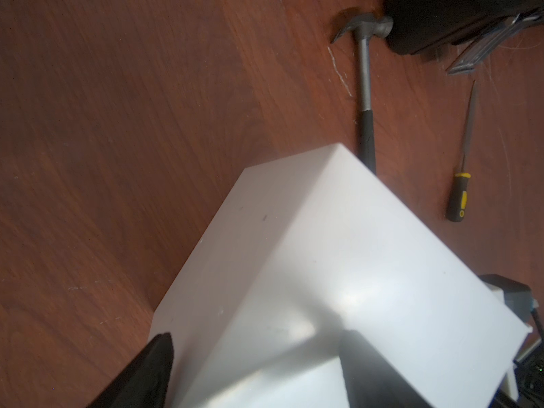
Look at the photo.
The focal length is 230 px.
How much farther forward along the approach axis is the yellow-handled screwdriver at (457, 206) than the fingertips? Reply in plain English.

Projected onto the approach axis, the distance from the fingertips to the yellow-handled screwdriver at (457, 206) comes to 21.0 centimeters.

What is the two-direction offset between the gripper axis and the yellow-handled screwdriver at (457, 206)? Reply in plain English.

Aligning the claw with the yellow-handled screwdriver at (457, 206) in the tool frame takes 26.6 centimeters to the right and 4.9 centimeters down.

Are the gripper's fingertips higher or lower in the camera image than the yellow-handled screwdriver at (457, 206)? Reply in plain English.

The gripper's fingertips are lower in the camera image.

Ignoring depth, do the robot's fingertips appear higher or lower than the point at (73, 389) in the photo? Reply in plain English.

The robot's fingertips are higher in the photo.

